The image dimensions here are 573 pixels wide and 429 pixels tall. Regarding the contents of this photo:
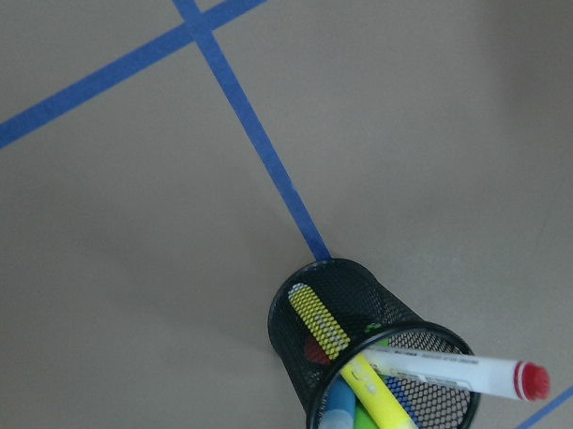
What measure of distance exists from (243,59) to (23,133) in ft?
0.392

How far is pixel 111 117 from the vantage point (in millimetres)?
228

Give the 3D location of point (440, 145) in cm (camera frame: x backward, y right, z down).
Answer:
(-28.4, 10.1, -4.5)

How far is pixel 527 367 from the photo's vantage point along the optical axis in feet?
0.576

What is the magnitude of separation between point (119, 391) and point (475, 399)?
0.673 feet

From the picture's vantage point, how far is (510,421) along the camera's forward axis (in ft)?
1.200

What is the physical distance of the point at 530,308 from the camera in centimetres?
34.0

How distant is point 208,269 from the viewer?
262 millimetres

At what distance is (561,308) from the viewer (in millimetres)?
349

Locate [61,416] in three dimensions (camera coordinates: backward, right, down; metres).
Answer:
(-0.260, -0.136, 0.122)

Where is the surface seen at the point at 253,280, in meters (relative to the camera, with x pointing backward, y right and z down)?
(-0.272, -0.021, 0.042)

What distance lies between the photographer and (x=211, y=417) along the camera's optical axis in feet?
0.941

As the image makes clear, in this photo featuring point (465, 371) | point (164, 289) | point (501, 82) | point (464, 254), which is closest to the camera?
point (465, 371)

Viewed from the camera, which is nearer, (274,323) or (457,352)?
(457,352)

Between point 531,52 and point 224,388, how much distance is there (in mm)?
300

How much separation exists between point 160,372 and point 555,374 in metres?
0.324

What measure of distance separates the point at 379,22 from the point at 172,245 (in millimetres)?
178

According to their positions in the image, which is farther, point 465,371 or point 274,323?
point 274,323

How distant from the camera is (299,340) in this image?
249 millimetres

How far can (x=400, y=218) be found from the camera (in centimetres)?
28.9

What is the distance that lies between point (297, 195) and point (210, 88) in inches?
3.16

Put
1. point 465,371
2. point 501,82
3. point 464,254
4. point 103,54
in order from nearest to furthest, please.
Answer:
point 465,371, point 103,54, point 501,82, point 464,254
